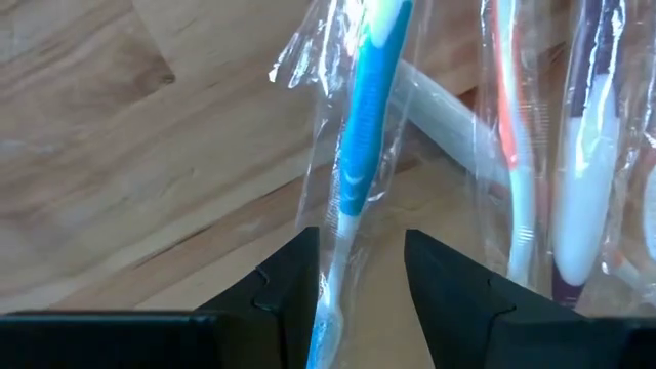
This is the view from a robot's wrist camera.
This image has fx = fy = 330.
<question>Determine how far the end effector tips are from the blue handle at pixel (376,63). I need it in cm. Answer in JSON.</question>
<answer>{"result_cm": 5.6}</answer>
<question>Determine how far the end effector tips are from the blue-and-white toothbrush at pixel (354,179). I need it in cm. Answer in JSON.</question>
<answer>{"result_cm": 2.4}</answer>
